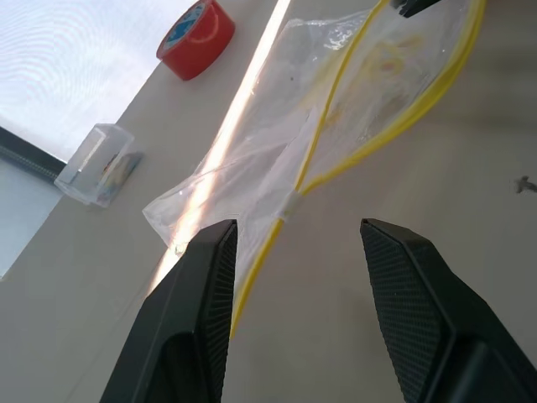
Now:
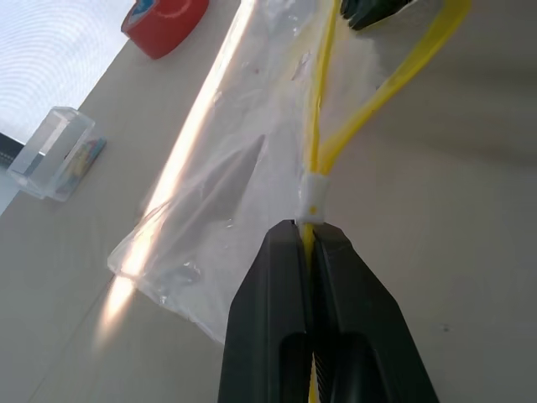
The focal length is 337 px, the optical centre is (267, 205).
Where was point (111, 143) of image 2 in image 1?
[147, 156]
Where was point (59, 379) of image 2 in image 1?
[109, 358]
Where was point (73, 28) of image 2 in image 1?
[108, 55]
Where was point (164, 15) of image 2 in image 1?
[196, 41]
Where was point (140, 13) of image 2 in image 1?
[174, 40]
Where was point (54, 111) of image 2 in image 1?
[96, 127]
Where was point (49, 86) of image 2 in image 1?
[85, 107]
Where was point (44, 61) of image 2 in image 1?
[81, 85]
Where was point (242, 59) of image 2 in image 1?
[267, 78]
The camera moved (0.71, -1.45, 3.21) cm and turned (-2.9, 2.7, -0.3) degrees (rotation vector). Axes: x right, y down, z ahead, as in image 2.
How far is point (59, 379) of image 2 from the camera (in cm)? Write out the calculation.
Same point in image 1: (109, 358)
Lens distortion: small
Without the rotation = (109, 358) rotated by (2.9, -2.7, 0.3) degrees = (92, 340)
Disparity in y = 340 − 379 = -39 px
Pixels from centre = 340 − 205 = 135 px
Depth = (focal length × move down − pixels from centre × move ahead) / disparity = (337 × (-1.45) − 135 × 3.21) / (-39) = (-488.65 − 433.35) / (-39) = -922 / (-39) = 23.6 cm
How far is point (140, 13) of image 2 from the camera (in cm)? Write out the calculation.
Same point in image 1: (174, 40)
Lens distortion: small
Without the rotation = (174, 40) rotated by (2.9, -2.7, 0.3) degrees = (155, 15)
Disparity in x = 155 − 140 = 15 px
Pixels from centre = 155 − 267 = -112 px
Depth = (focal length × move right − pixels from centre × move ahead) / disparity = (337 × 0.71 − (-112) × 3.21) / 15 = (239.27 − (-359.52)) / 15 = 598.79 / 15 = 39.9 cm
